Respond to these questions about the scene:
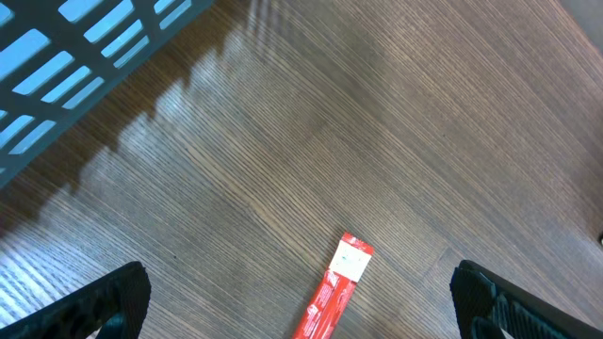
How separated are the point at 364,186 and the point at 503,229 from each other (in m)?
0.15

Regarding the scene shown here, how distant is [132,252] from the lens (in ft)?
0.75

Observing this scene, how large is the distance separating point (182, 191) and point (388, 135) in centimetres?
18.3

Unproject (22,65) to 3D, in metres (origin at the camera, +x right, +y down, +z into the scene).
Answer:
(-0.112, -0.042, 0.122)

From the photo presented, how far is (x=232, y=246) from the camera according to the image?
24.3cm

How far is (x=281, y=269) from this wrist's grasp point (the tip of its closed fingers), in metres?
0.16

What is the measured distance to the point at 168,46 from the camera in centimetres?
23.9

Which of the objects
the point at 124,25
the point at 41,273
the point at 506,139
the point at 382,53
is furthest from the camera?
the point at 506,139

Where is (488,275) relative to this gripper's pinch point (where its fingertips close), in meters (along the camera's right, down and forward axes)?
(0.051, -0.006, -0.015)

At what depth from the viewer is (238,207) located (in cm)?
24.6

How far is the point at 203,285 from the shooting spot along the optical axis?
237mm

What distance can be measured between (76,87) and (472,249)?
33.7 centimetres

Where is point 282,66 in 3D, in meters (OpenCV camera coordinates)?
(-0.017, -0.088, 0.259)

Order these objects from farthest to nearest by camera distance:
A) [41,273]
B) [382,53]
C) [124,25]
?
[382,53] > [41,273] > [124,25]

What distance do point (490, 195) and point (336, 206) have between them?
0.16 m

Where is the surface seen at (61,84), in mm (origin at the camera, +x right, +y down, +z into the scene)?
(-123, -44, 155)

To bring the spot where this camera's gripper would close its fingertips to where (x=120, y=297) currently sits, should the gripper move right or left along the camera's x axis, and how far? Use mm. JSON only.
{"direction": "left", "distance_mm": 48}

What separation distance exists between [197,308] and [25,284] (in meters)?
0.12

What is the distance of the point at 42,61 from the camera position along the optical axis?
130 millimetres

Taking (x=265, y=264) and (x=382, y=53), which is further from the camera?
(x=382, y=53)

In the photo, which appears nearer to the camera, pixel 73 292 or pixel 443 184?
pixel 73 292

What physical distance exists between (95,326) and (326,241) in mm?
202

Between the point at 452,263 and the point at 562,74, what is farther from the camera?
the point at 562,74

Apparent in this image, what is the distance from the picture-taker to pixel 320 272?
0.846 feet

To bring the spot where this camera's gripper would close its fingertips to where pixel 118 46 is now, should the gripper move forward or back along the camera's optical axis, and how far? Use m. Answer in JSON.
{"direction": "forward", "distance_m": 0.072}

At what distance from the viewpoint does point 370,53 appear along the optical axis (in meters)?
0.28

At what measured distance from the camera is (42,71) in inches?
5.31
